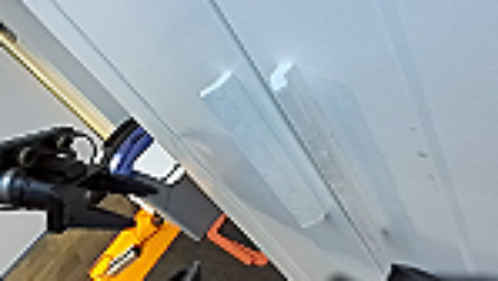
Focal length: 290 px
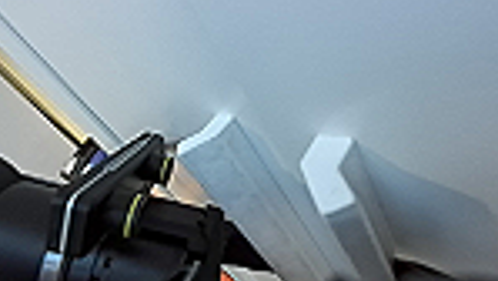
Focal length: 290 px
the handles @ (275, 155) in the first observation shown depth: 0.290m
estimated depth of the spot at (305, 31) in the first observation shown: 0.176m
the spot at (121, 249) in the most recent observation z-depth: 0.165m
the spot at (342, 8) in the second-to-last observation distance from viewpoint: 0.149m
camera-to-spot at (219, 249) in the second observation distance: 0.181m
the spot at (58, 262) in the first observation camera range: 2.183m
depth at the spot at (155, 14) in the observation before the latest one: 0.267m
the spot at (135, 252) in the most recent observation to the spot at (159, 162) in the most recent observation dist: 0.056m
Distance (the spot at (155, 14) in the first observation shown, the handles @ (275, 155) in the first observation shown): 0.175m
